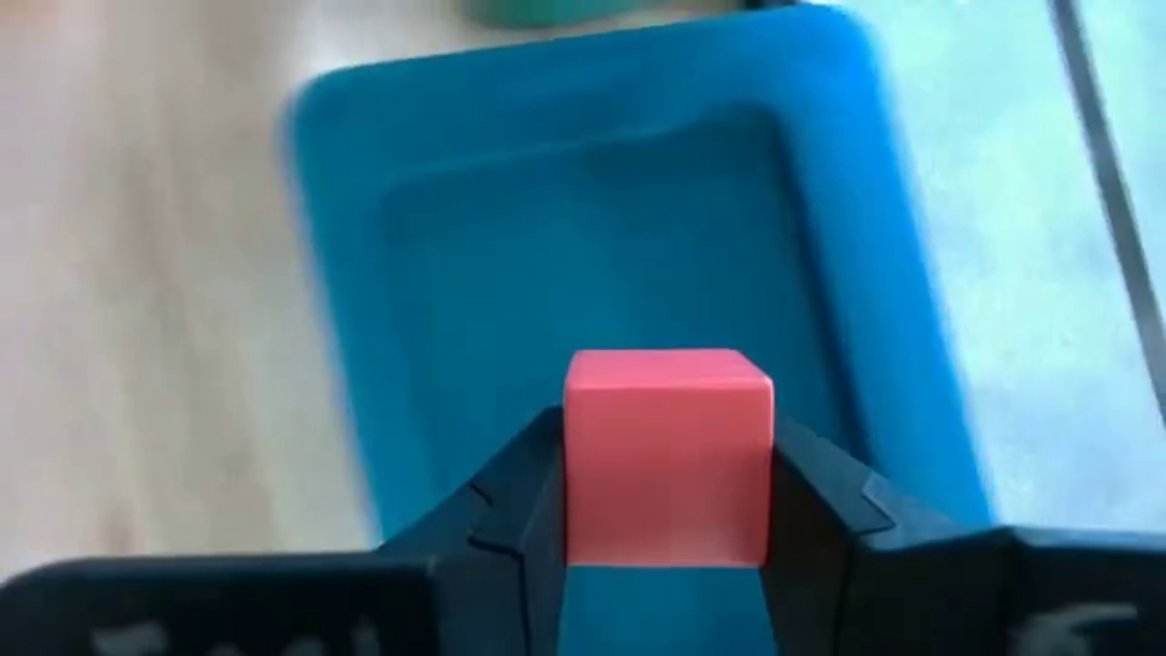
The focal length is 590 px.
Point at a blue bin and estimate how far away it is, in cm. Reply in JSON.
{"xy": [622, 190], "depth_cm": 24.8}
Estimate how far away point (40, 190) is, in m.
0.21
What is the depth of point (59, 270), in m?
0.21
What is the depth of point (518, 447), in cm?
8.8
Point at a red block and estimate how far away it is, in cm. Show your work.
Location: (669, 409)
Edges: (565, 458), (769, 458)
Apparent size = 769 - 565 = 204 px
Actual size: about 2.9 cm
Distance from the camera = focal length * actual size / apparent size = 590 * 2.9 / 204 = 8.4 cm
